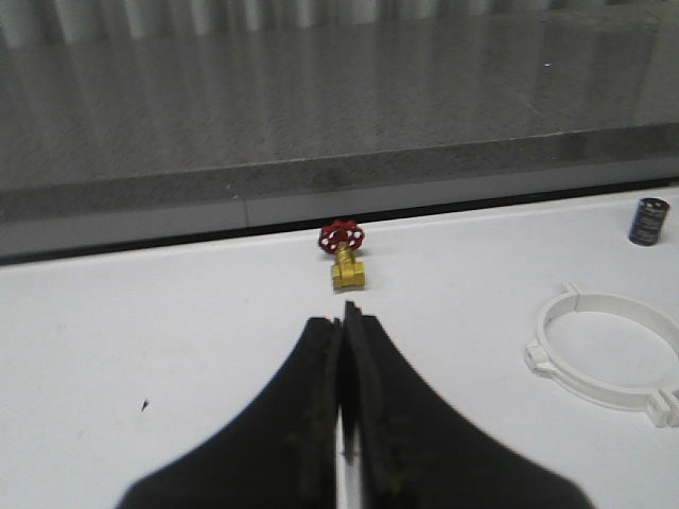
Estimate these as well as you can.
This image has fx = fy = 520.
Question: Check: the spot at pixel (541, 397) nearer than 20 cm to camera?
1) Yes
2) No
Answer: 2

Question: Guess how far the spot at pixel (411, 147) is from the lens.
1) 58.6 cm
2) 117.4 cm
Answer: 1

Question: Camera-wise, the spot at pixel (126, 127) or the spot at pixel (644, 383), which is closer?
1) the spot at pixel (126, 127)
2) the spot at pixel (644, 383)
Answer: 2

